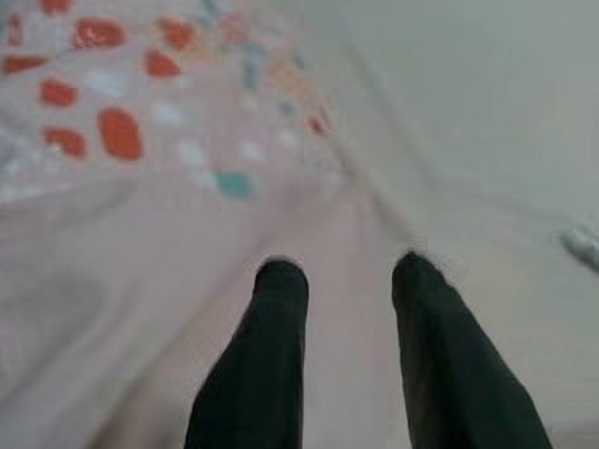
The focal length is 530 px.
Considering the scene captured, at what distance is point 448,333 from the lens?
0.260 ft

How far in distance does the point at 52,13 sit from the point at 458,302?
34.6 centimetres

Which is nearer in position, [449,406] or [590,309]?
[449,406]

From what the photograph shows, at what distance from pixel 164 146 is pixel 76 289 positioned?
0.106 m

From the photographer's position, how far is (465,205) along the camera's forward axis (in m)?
0.515

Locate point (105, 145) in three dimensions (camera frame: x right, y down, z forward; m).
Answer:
(-0.105, -0.043, 0.284)

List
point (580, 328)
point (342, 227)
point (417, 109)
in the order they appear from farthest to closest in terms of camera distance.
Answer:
1. point (417, 109)
2. point (580, 328)
3. point (342, 227)

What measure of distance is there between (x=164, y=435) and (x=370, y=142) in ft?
1.363

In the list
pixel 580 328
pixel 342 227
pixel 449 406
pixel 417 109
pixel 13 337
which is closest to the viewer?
pixel 449 406

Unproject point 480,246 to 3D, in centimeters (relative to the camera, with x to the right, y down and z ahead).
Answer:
(16.8, 2.0, 49.0)

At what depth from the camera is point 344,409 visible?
0.876 ft

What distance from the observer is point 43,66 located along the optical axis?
29.7 centimetres

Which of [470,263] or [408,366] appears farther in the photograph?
[470,263]

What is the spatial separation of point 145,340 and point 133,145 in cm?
11.4

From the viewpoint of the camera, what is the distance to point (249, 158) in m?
0.356

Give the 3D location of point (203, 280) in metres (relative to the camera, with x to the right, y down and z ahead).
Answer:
(-0.049, 0.028, 0.275)

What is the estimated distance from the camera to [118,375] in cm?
22.5

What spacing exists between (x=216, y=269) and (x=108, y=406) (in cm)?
8.9

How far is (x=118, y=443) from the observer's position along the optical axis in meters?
0.211

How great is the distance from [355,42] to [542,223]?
0.346 meters

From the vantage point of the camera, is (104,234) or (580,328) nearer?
(104,234)

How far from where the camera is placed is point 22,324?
226mm

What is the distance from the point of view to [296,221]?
13.04 inches
